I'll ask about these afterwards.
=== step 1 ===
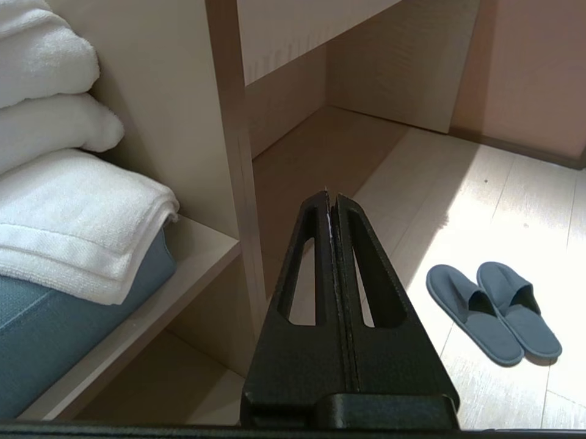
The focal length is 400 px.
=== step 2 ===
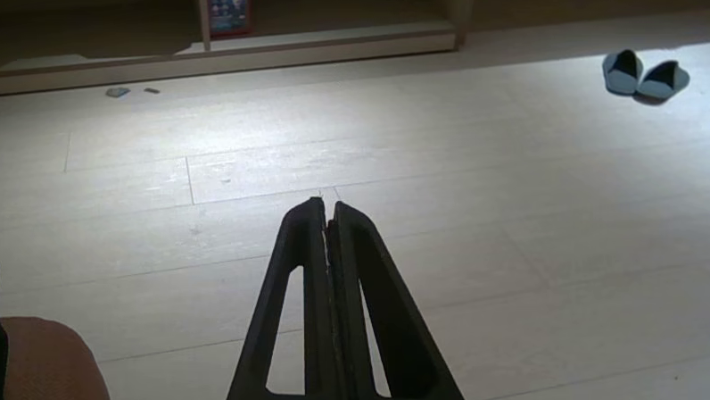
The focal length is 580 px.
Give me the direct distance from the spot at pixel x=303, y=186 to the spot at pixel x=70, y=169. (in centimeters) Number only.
55.9
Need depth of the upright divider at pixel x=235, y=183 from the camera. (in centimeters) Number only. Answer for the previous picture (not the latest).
42.0
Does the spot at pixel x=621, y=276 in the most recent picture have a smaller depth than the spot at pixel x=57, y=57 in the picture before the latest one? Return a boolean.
False
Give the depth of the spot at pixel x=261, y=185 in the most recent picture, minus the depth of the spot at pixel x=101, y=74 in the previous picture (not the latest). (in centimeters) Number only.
87.5
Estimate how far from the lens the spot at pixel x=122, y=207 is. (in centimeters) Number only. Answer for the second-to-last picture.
35.3
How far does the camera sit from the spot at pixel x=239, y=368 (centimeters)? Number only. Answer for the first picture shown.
69.0
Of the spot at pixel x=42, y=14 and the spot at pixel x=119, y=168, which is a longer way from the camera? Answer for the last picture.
spot at pixel x=42, y=14
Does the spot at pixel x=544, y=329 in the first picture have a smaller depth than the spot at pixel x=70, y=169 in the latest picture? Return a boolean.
True
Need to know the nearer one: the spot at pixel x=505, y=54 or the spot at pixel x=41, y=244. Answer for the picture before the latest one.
spot at pixel x=41, y=244
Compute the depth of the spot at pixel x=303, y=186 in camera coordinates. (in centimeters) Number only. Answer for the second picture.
129.0
